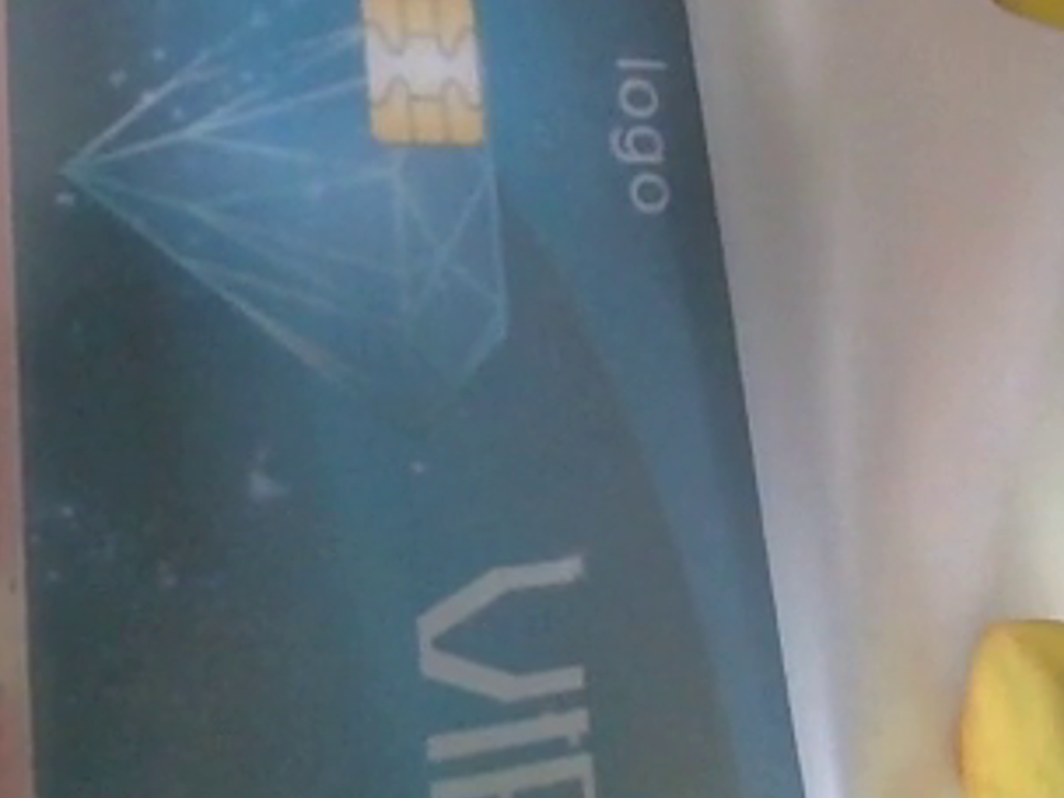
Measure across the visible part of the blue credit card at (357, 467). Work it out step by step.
Actual size ≈ 4.8 cm
Edge pixels: (29, 477), (747, 456)
Apparent size = √((747 − 29)² + (477 − 456)²) = 718 px
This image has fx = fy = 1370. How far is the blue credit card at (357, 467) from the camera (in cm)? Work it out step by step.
Depth = focal length × actual size / apparent size = 1370 × 4.8 / 718 = 9.2 cm
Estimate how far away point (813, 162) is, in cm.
9.8
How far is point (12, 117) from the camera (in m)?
0.085
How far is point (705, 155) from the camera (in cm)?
9.9
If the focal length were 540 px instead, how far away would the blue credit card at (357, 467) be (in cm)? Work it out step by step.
Depth = focal length × actual size / apparent size = 540 × 4.8 / 718 = 3.6 cm
